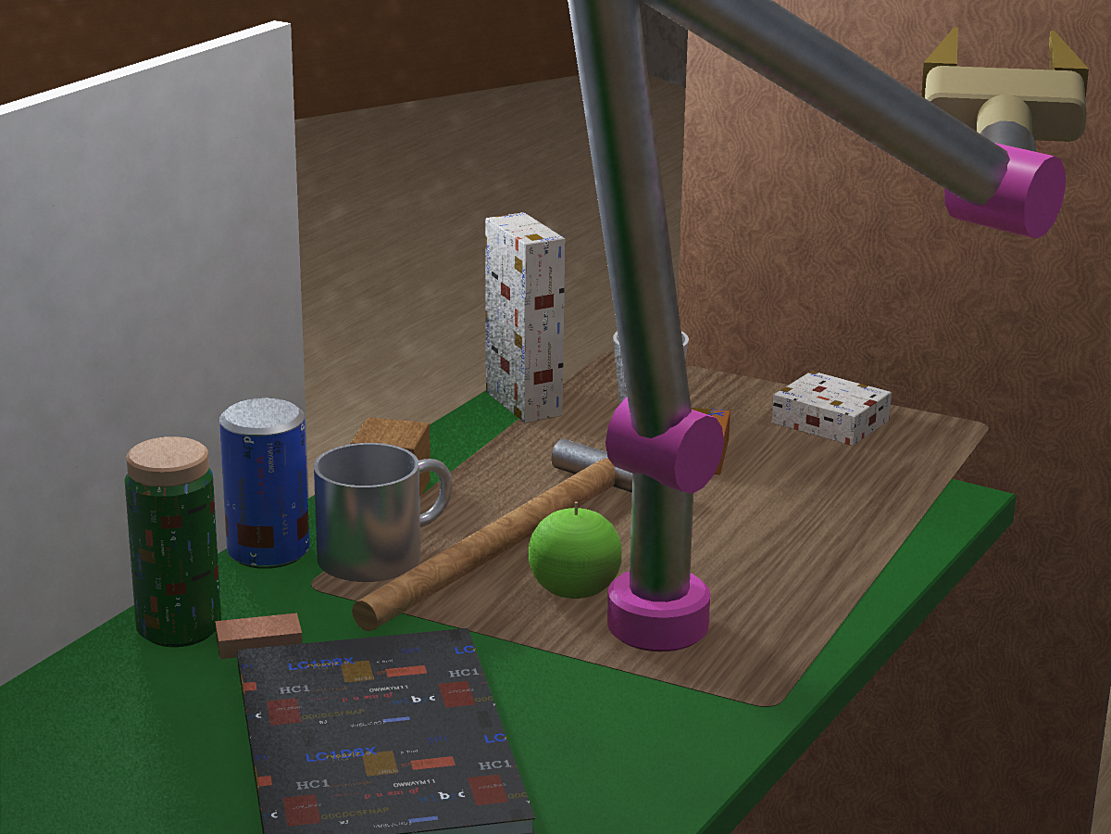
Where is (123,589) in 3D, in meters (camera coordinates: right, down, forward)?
(-0.416, 0.166, 2.029)

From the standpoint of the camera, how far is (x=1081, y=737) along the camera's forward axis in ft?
7.466

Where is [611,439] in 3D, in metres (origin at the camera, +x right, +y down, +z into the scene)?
(0.040, 0.016, 1.521)

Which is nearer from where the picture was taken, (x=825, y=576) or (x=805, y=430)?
(x=825, y=576)

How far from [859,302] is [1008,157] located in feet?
2.544

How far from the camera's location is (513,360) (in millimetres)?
1929

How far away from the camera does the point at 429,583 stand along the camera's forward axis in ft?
5.287

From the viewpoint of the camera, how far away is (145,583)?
1533 millimetres

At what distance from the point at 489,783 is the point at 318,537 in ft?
1.153

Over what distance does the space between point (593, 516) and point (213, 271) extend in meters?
0.599

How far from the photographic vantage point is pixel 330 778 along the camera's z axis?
1377 millimetres

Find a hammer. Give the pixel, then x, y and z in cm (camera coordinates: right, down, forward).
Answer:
[495,534], at (-4.8, 9.3, 167.7)

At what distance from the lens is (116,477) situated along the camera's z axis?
1.983 metres

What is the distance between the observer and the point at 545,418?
1942mm

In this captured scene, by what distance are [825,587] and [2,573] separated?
0.739m

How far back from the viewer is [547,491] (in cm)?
174.6

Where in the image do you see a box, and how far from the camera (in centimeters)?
(831, 408), 190.0 centimeters

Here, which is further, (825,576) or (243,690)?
(825,576)

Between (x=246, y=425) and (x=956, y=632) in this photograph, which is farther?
(x=956, y=632)
